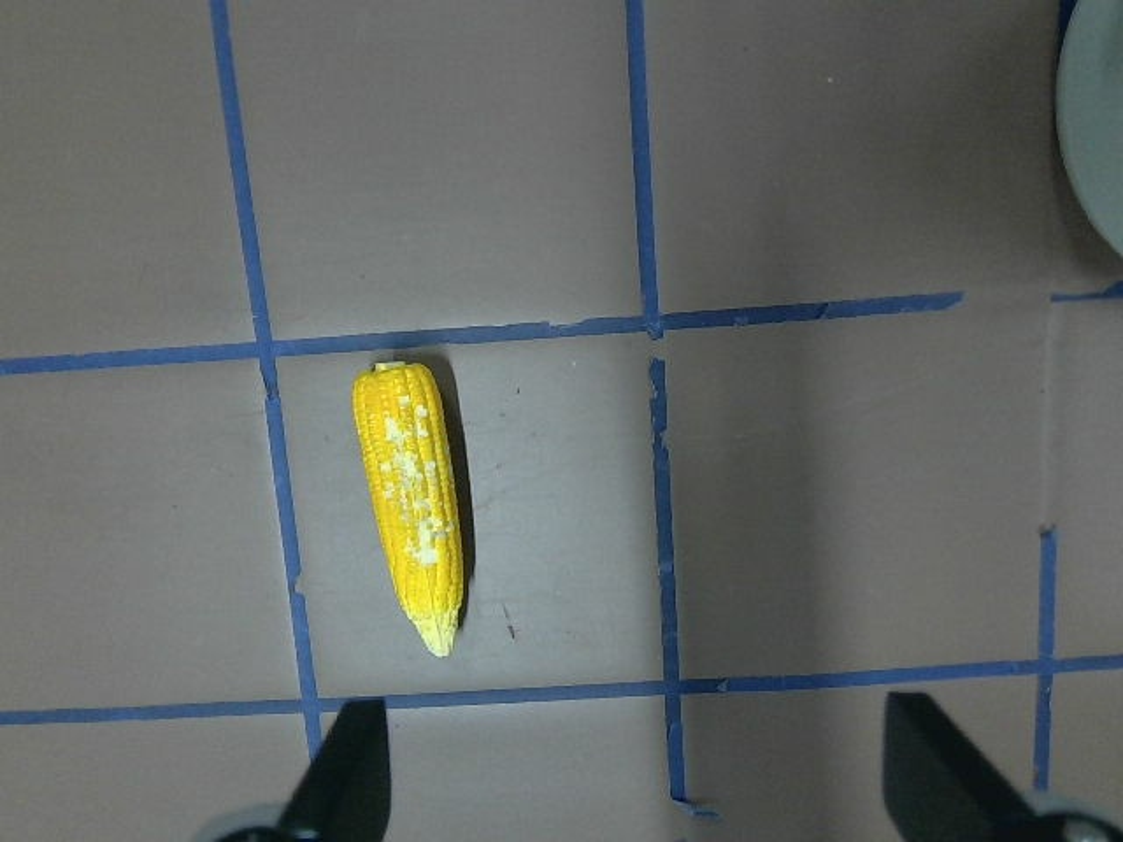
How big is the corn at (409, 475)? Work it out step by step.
True span ≈ 18.4 cm
Edge pixels: (389, 364), (442, 657)
Span in pixels = √((442 - 389)² + (657 - 364)²) = 298 px
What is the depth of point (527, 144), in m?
0.469
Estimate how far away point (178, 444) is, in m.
0.512
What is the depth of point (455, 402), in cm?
50.3
